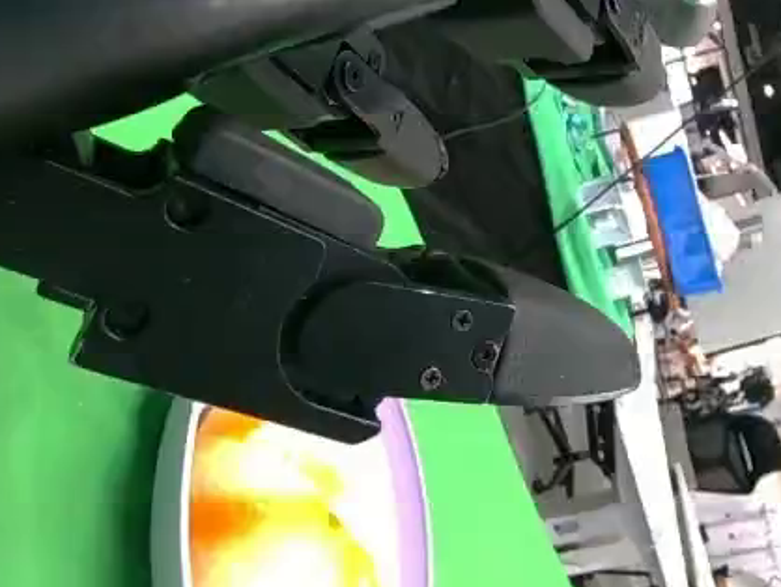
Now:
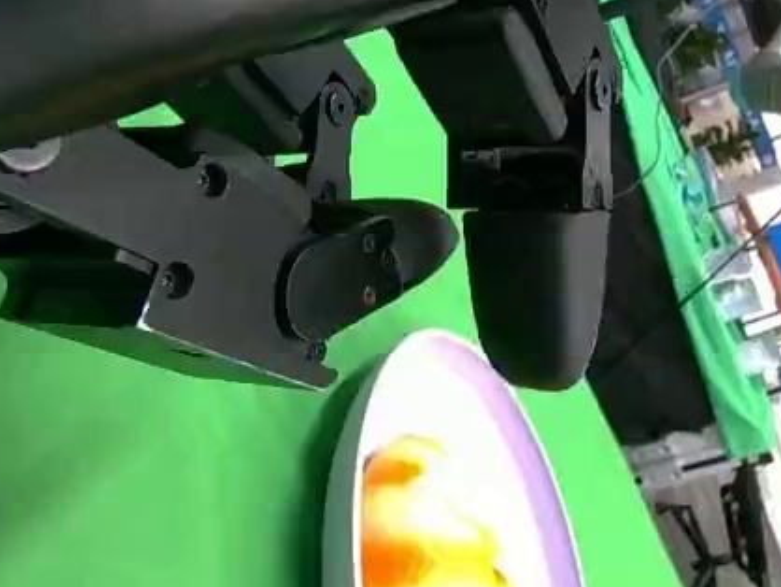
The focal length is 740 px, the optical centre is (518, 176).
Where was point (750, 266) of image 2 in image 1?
[625, 197]
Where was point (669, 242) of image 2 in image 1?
[549, 169]
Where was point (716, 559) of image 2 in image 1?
[575, 455]
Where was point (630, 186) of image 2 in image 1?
[512, 113]
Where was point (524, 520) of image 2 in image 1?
[373, 452]
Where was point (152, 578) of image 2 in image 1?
out of view
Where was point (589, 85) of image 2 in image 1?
moved
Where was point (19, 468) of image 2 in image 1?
out of view
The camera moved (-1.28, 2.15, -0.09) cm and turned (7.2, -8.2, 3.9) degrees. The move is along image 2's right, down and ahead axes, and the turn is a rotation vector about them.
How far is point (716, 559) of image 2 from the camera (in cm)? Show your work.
Same point in image 1: (575, 455)
Lens distortion: small
Corrected for the turn = (575, 455) rotated by (-7.2, 8.2, -3.9) degrees = (714, 567)
Parallax in y = 567 - 559 = 8 px, too small to triangulate
Depth ~ 338.4 cm
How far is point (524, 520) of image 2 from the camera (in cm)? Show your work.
Same point in image 1: (373, 452)
Lens distortion: small
Corrected for the turn = (373, 452) rotated by (-7.2, 8.2, -3.9) degrees = (499, 564)
Parallax in y = 564 - 520 = 44 px
Pixels from centre = 564 - 176 = 388 px
Depth = (focal length * move down - pixels from centre * move ahead) / parallax = (740 * 2.15 - 388 * (-0.09)) / 44 = (1591 - (-34.92)) / 44 = 1625.92 / 44 = 37.0 cm
